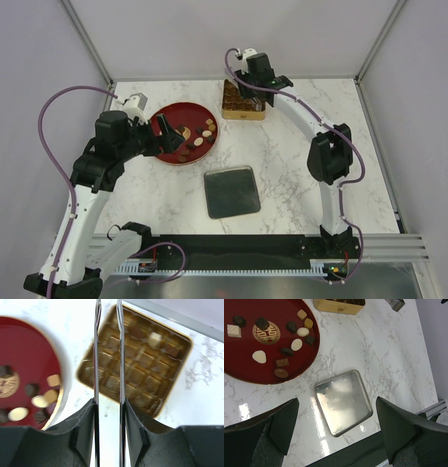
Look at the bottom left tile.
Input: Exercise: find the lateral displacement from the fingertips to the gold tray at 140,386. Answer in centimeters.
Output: 6.8 centimeters right, more or less.
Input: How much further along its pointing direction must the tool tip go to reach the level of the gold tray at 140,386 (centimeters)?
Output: Looks like 11.5 centimeters.
